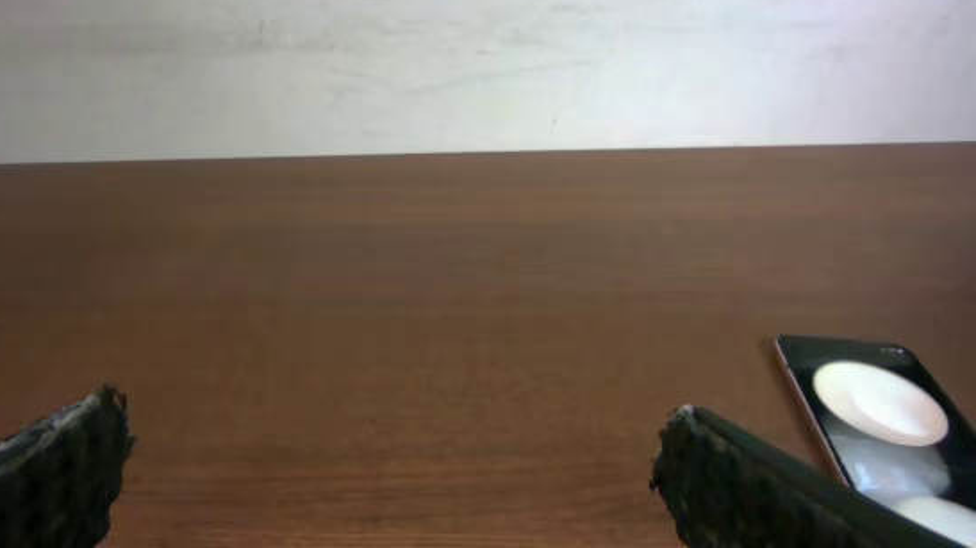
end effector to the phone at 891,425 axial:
5.7 inches
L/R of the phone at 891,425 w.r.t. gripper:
right
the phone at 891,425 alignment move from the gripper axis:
right: 9.6 inches, down: 5.7 inches
